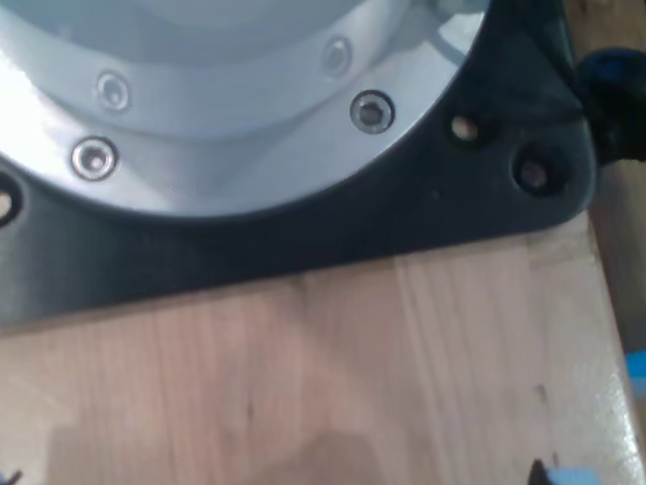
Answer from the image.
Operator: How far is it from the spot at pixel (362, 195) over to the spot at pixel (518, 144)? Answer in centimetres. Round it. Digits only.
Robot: 4
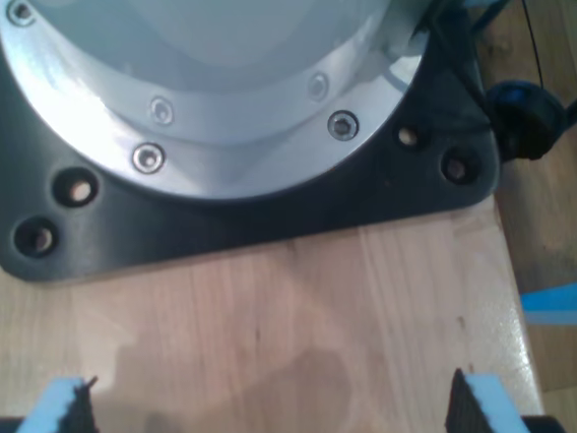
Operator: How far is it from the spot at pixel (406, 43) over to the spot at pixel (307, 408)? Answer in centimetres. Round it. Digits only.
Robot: 11
